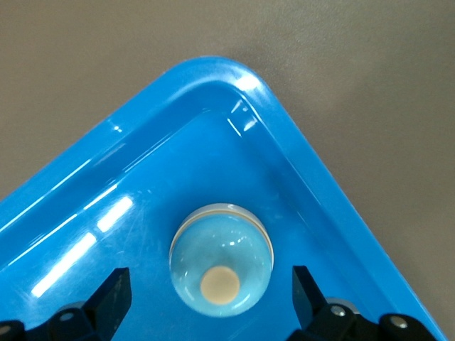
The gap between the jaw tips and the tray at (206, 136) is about 82 mm.
